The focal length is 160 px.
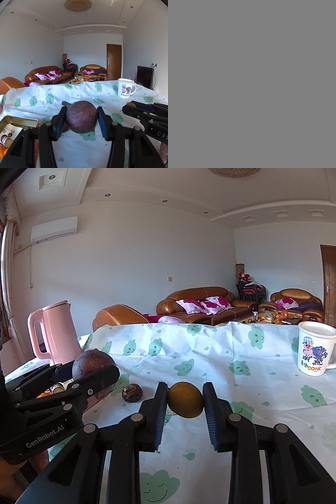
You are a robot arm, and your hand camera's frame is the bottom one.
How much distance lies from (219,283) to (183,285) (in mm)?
1202

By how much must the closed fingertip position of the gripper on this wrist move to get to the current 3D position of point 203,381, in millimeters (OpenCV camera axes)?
(54, 41, 165)

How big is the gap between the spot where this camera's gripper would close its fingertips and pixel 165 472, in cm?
10.7

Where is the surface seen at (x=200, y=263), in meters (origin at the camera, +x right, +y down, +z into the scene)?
(0.722, -1.724, 3.393)

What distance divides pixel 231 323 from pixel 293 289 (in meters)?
3.805

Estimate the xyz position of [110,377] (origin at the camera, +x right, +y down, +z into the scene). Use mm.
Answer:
(-54, 37, 136)

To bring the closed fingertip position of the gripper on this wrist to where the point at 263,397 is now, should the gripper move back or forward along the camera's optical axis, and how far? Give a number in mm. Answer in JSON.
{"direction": "forward", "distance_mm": 82}

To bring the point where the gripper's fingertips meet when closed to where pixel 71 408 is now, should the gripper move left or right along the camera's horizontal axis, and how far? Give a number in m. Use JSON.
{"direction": "left", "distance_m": 0.078}

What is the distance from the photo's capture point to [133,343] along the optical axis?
0.502m

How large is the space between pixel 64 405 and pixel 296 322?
7.901 ft

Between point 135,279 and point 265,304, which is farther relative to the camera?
point 265,304

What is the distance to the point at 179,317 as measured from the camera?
90.35 inches

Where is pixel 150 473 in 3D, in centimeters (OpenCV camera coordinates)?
(-2.4, 15.1, 12.7)

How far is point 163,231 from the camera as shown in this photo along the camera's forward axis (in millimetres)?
2750

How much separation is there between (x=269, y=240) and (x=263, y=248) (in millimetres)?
327

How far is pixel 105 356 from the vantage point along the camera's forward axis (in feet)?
0.506

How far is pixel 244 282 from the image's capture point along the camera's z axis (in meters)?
3.711

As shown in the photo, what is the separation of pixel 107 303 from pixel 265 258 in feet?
13.314

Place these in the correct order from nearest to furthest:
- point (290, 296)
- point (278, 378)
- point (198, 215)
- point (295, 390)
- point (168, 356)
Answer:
point (295, 390) → point (278, 378) → point (168, 356) → point (290, 296) → point (198, 215)

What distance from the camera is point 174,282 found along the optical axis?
3.097 m

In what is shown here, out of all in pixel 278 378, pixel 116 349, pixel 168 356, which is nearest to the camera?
pixel 278 378

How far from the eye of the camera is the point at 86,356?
14.3 centimetres

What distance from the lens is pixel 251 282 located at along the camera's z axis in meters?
3.603

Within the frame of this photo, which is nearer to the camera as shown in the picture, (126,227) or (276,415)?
(276,415)

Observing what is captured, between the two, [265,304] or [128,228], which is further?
[265,304]

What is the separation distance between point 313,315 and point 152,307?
10.410ft

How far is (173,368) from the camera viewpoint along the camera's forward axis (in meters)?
0.362
